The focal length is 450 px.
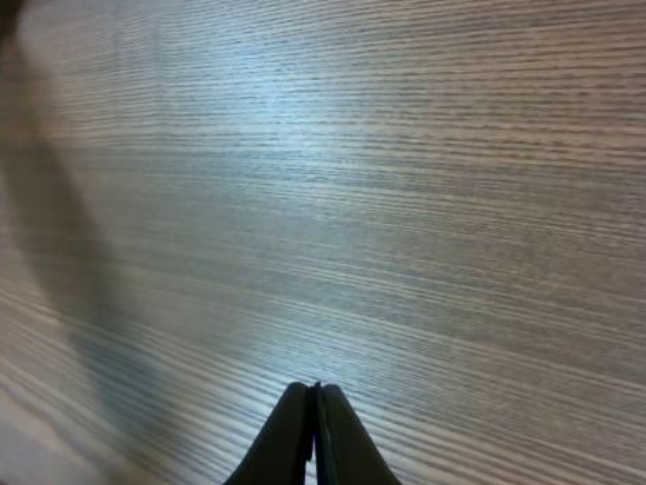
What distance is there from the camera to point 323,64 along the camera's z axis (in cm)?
22.0

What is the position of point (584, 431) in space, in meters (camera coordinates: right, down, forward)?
(0.108, 0.078, 0.187)

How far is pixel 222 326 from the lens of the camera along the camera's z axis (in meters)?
0.274

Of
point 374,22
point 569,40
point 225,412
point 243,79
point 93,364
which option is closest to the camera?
point 569,40

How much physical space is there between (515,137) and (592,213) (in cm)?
4.2

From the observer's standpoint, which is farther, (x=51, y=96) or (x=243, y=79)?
(x=51, y=96)

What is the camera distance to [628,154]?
167 millimetres

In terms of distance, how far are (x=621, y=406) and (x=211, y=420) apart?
0.743 ft

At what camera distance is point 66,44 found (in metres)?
0.311

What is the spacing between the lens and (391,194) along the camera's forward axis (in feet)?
0.698

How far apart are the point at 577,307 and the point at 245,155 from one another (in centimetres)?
17.8

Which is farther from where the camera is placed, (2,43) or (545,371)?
(2,43)

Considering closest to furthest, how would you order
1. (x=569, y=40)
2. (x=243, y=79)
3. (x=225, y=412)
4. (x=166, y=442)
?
1. (x=569, y=40)
2. (x=243, y=79)
3. (x=225, y=412)
4. (x=166, y=442)

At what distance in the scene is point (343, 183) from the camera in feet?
0.734

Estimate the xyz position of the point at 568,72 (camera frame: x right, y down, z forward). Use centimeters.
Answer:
(9.4, -6.5, 17.3)

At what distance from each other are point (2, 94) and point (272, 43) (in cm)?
26.8

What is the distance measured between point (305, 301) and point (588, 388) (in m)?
0.135

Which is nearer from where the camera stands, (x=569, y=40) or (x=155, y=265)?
(x=569, y=40)

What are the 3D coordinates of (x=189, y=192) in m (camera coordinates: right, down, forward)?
(-0.082, -0.031, 0.273)

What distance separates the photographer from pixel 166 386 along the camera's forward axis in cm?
30.7

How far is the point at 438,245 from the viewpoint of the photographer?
206mm

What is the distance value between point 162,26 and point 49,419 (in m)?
0.342

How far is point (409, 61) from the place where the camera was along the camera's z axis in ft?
0.657
